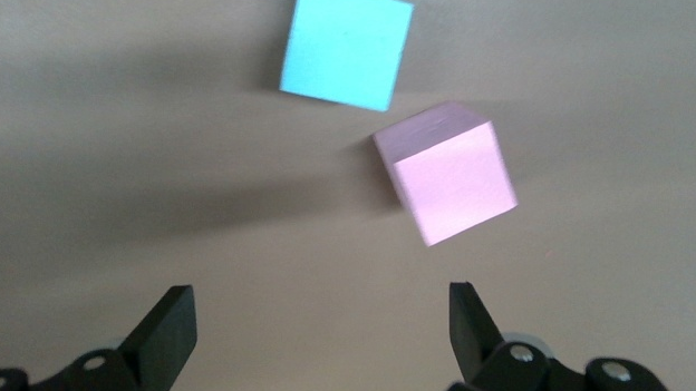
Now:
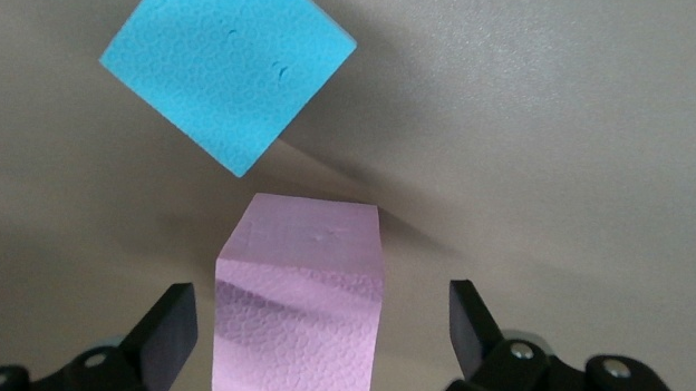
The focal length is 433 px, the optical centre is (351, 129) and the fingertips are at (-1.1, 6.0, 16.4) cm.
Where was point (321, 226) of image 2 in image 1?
[431, 124]
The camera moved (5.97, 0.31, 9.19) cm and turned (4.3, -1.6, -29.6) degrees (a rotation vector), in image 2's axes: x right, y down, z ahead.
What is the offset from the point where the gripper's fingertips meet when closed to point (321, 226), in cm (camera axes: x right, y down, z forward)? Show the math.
In image 1: (431, 124)
Lens distortion: small
Corrected for the turn = (431, 124) rotated by (-4.3, 1.6, 29.6) degrees = (427, 199)
Parallax in x = 427 - 321 = 106 px
Pixels from centre = 427 - 351 = 76 px
Depth = (focal length * move right - pixels from centre * move ahead) / parallax = (433 * 5.97 - 76 * 9.19) / 106 = (2585.01 - 698.44) / 106 = 1886.57 / 106 = 17.8 cm
Right of the camera = (x - centre x) * depth / focal length = (321 - 351) * 17.8 / 433 = -1.2 cm
Down from the camera = (y - centre y) * depth / focal length = (226 - 129) * 17.8 / 433 = 4.0 cm
From the fingertips = (right, down, depth) - fingertips = (-1.2, 4.0, 17.8) - (-1.1, 6.0, 16.4) = (-0.1, -2.0, 1.4) cm
Between the fingers? no
